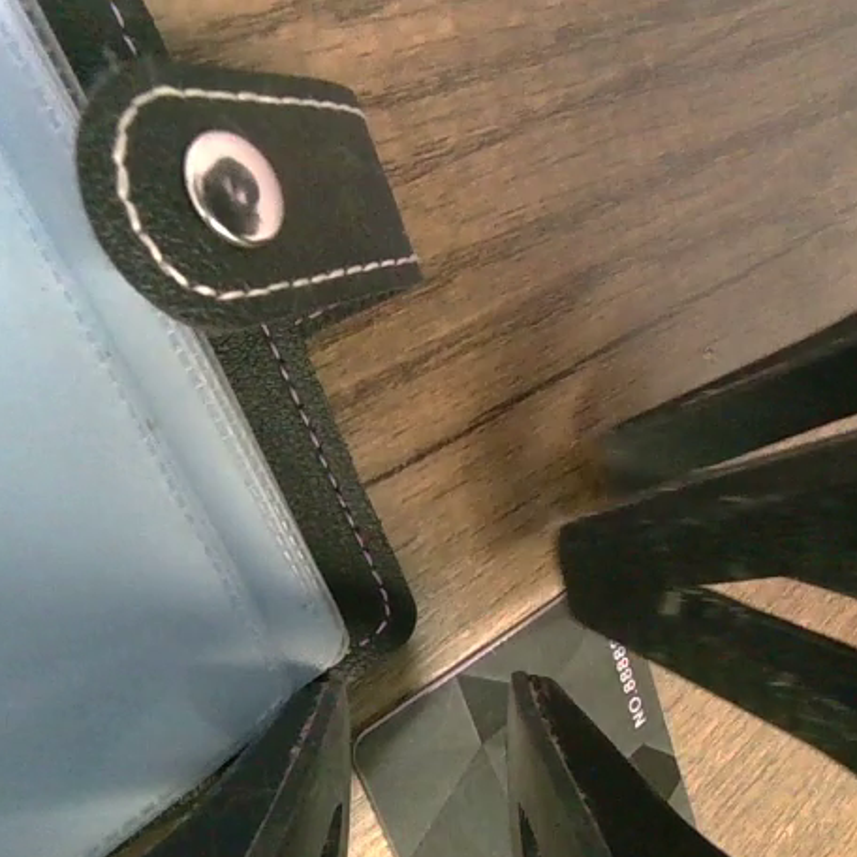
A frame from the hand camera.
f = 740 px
three-part TCP move to the dark grey card located at (x=431, y=760) - 0.0 cm to the right, 1.4 cm down, 0.7 cm forward.
